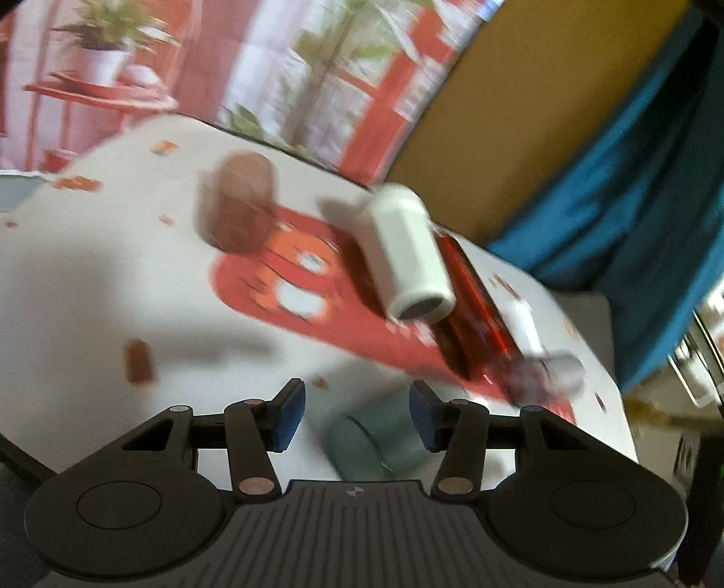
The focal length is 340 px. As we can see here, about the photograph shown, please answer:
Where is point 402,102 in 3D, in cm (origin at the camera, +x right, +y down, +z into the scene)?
(9.7, -42.5, 60.7)

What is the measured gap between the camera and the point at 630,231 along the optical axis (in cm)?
44.4

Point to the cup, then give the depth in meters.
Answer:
(378,437), 0.257 meters

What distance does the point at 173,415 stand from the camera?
86 millimetres

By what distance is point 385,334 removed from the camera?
0.335 m

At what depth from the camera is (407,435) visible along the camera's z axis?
26.9 cm

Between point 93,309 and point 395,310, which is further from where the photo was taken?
point 395,310

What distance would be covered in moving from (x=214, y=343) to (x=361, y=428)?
0.133 m

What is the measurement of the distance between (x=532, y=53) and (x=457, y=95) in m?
0.188

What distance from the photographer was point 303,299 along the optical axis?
315 millimetres

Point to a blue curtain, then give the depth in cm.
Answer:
[634, 204], 41.4 cm

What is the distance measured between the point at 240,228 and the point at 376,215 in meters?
0.143

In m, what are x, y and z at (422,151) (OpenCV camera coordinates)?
(0.143, -0.331, 0.658)

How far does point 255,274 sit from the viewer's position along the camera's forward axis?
0.308 metres

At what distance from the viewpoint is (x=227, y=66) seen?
1.672ft

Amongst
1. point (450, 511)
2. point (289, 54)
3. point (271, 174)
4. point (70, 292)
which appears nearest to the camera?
point (450, 511)

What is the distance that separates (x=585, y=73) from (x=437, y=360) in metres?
0.569

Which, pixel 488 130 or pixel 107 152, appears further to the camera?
pixel 488 130

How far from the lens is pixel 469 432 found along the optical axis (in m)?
0.084
